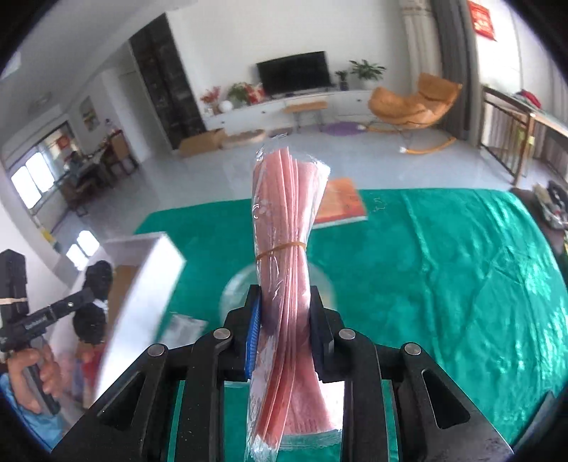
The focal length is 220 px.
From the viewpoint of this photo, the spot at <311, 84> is 225 cm away.
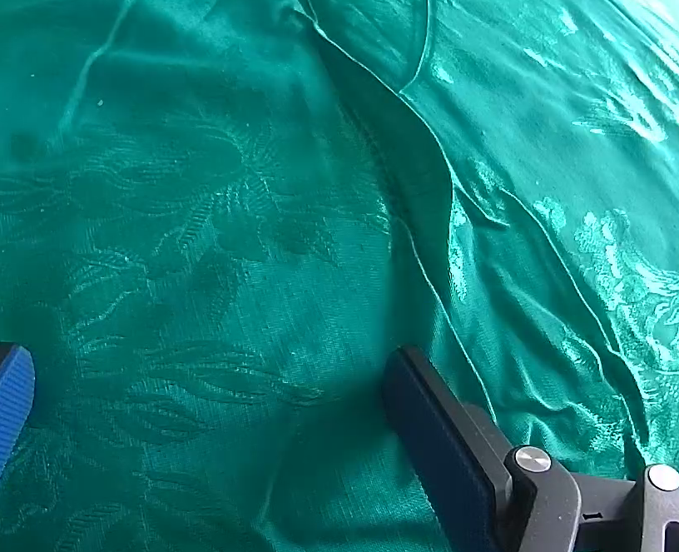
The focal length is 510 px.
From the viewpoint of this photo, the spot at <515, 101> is 20 cm away.
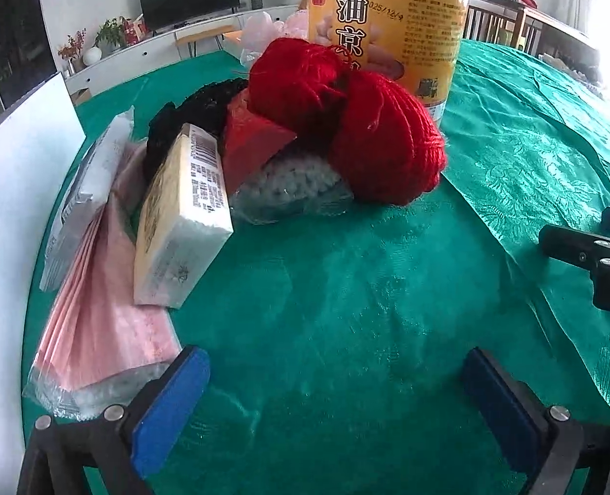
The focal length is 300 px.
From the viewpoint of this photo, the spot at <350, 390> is 11 cm away.
